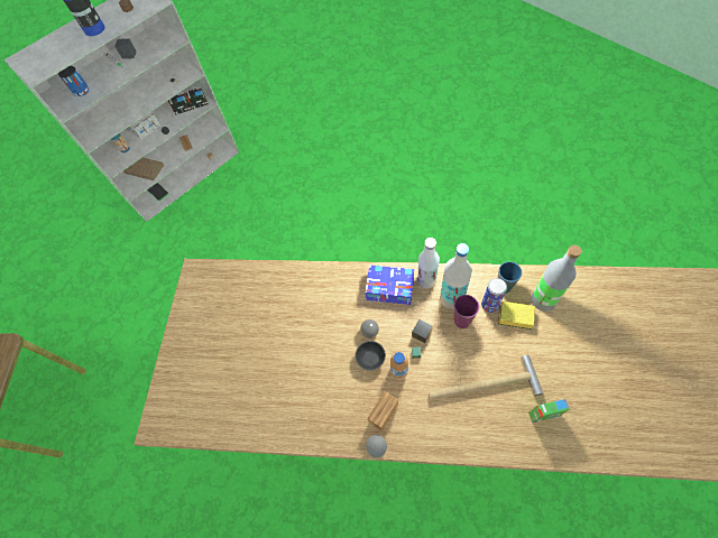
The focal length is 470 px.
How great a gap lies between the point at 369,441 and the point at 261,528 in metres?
0.996

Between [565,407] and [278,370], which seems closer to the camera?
[565,407]

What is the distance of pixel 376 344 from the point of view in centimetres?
139.9

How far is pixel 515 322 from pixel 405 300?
0.327 m

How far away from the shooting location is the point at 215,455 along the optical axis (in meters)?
2.071

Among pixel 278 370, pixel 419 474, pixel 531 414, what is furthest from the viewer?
pixel 419 474

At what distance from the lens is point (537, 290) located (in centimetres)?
137.6

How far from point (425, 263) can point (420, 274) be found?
0.248 ft

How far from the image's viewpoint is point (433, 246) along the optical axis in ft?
4.267

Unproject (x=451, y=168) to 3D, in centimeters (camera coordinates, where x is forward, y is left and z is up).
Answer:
(270.2, -52.8, 57.3)

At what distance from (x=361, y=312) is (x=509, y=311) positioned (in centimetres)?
44.4

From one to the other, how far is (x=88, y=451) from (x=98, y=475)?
127 mm

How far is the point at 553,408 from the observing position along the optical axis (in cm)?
121.1

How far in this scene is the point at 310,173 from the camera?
277.3cm

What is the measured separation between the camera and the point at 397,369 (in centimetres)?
130.2

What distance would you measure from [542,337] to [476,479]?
2.829ft

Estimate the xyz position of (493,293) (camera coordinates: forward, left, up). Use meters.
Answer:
(1.328, -0.376, -0.068)

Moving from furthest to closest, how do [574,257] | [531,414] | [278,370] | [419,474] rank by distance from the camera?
[419,474] > [278,370] > [531,414] > [574,257]

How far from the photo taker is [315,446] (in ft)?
4.265

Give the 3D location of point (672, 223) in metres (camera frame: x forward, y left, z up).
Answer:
(2.420, -1.601, 0.232)

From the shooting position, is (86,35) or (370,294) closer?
(370,294)

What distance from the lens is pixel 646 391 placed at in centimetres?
129.6
